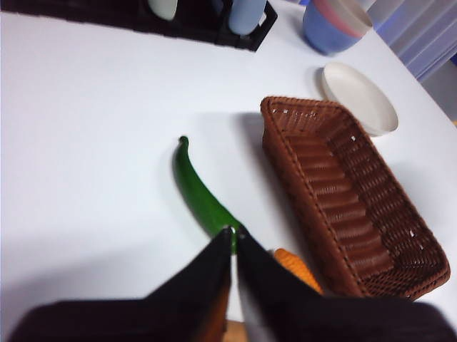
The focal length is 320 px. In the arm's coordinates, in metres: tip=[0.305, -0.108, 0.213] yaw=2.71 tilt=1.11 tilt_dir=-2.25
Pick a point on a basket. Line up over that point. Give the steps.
Basket: at (373, 247)
Spot straight below the gripper: (128, 341)
Offset right in the image ≈ 0.296 m
Offset up in the image ≈ 0.141 m
Image right, in the arm's axes = (cos(yaw), sin(yaw)) = (cos(2.71), sin(2.71)) = (-0.908, 0.418)
Image up, in the arm's axes = (-sin(yaw), cos(yaw)) = (-0.418, -0.908)
Move = offset right · image right + offset up · image up = 0.296 · (-0.908, 0.418) + 0.141 · (-0.418, -0.908) = (-0.328, -0.004) m
Target = tip + move = (0.305, -0.108) + (-0.328, -0.004) = (-0.023, -0.112) m
Length of the move = √((-0.328)² + (-0.004)²) = 0.328 m
Already lined up (within 0.02 m)? 0.328 ≥ 0.02, so no
